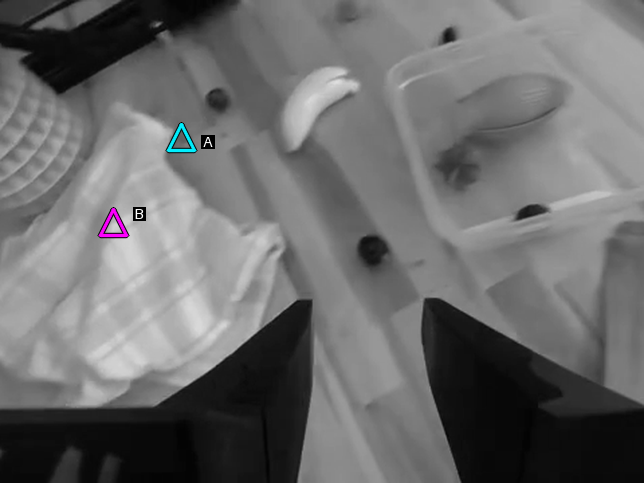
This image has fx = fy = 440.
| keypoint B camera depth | 34.9 cm |
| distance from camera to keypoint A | 46.8 cm |
